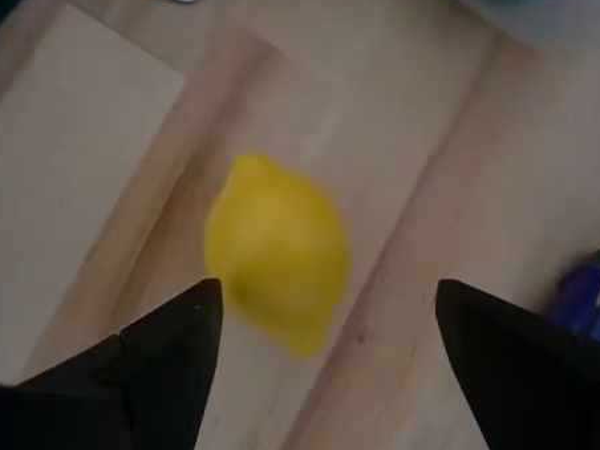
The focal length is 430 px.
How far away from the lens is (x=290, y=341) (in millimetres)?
156

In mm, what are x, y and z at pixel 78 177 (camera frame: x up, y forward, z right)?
(15, 135, -70)

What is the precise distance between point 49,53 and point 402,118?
12.4 centimetres

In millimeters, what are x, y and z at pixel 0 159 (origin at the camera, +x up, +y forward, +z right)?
(20, 127, -91)

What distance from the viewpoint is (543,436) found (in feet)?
0.23

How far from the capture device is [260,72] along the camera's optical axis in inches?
5.91

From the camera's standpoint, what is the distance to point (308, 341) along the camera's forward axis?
6.18 inches

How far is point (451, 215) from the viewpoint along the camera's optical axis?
17.9cm

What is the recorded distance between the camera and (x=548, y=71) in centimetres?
18.9

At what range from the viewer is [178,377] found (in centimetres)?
7.6

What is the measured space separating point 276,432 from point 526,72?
0.18 m

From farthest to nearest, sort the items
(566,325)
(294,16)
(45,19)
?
(566,325)
(294,16)
(45,19)

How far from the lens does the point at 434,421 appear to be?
18.4cm

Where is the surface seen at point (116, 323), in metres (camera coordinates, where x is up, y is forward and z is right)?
(-0.033, 0.141, -0.061)

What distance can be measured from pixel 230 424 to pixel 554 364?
122mm

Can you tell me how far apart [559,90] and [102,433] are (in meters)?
0.21

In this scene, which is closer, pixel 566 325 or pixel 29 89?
pixel 29 89

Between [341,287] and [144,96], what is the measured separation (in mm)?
97

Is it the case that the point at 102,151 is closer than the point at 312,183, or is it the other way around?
the point at 102,151

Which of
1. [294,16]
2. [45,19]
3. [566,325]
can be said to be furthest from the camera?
[566,325]

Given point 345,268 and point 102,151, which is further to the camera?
point 345,268

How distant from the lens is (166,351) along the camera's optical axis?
70 millimetres
